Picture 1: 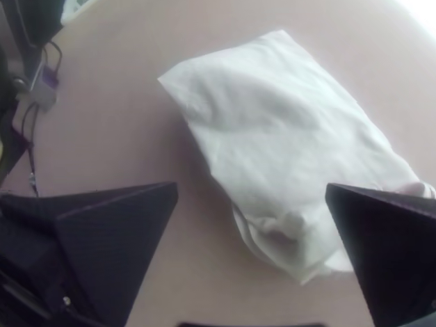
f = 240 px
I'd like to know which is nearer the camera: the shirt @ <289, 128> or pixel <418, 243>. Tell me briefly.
Should be pixel <418, 243>.

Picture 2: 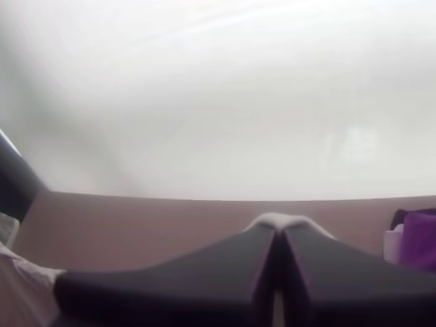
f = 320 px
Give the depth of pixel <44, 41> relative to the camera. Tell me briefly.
About 55.0 centimeters.

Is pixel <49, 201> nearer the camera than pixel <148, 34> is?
No

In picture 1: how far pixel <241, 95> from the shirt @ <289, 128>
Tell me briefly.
About 5.1 centimeters.

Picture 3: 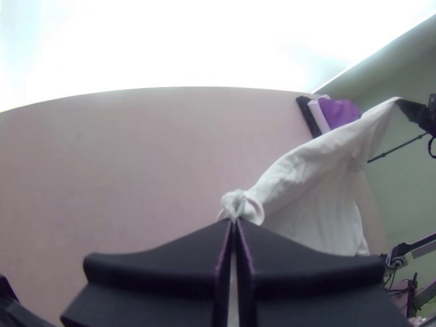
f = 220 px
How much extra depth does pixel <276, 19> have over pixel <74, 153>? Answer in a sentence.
My estimate is 21.9 centimeters.

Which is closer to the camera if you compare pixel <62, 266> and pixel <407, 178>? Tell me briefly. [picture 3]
Should be pixel <62, 266>.

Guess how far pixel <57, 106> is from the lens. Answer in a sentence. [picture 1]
I'd say 41.7 centimeters.

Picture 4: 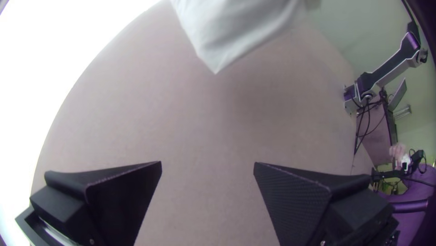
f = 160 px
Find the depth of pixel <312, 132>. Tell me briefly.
31.1 centimeters.

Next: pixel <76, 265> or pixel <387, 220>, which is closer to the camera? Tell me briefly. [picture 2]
Pixel <387, 220>, I think.

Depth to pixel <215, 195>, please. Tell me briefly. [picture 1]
Roughly 26.8 centimeters from the viewpoint.

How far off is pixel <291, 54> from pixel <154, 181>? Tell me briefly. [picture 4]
Approximately 44.0 centimeters.

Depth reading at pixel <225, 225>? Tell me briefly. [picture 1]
Estimated at 25.7 centimeters.

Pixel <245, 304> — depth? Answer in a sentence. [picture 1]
Its depth is about 23.2 centimeters.

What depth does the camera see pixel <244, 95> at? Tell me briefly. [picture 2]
Around 48.7 centimeters.

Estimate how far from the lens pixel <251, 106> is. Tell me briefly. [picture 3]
Roughly 46.8 centimeters from the viewpoint.

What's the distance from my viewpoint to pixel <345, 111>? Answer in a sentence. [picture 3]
I'd estimate 59.1 centimeters.

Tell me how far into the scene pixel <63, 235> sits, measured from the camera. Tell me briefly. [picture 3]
Roughly 18.8 centimeters from the viewpoint.

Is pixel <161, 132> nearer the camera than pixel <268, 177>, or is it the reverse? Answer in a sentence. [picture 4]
Pixel <268, 177> is nearer the lens.

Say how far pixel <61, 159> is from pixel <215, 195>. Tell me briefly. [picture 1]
approx 30.7 centimeters

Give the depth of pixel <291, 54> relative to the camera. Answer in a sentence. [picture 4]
That's 35.5 centimeters.

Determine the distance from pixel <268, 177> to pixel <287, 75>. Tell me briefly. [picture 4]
Straight line: 33.2 centimeters.

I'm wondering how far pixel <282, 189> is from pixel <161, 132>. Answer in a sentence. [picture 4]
The distance is about 21.3 centimeters.

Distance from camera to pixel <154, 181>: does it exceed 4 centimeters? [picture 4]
Yes

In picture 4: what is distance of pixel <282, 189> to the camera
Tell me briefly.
About 6.7 centimeters.

